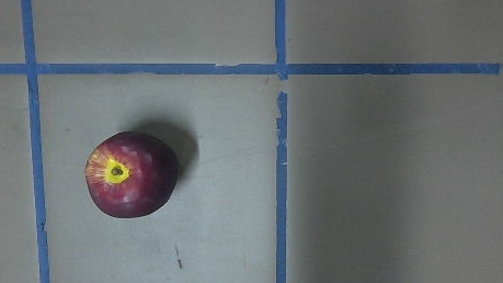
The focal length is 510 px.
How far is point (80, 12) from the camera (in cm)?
47.7
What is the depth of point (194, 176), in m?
0.500
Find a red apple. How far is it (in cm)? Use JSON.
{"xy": [133, 167], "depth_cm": 42.4}
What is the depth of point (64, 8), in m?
0.477
